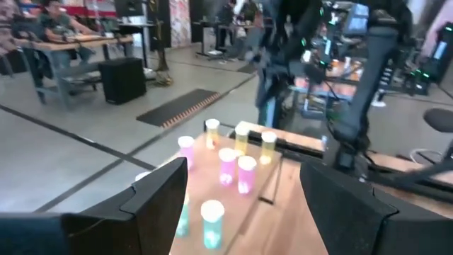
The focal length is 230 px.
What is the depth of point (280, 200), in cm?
57.4
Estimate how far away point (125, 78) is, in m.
3.180
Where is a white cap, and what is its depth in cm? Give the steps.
Position in the image: (213, 209)
Edges: (201, 211), (224, 211)
Size in pixels = 224 - 201 = 23 px
Physical size ≈ 2.7 cm
Depth = focal length * physical size / size in pixels = 230 * 2.7 / 23 = 27.0 cm
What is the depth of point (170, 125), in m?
2.721
